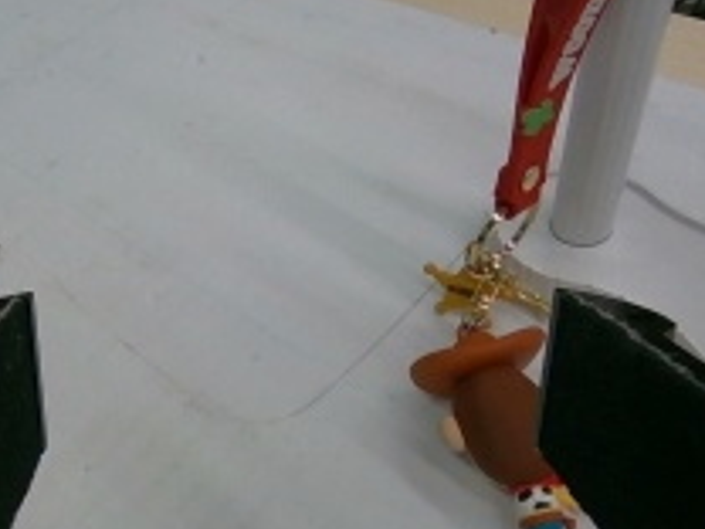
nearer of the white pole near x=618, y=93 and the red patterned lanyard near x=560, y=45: the red patterned lanyard
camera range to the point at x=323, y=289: 28.0cm
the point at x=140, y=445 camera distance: 23.7cm
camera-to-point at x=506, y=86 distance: 35.8cm
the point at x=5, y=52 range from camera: 42.7cm
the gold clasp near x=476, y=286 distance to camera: 25.3cm
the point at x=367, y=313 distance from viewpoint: 27.1cm
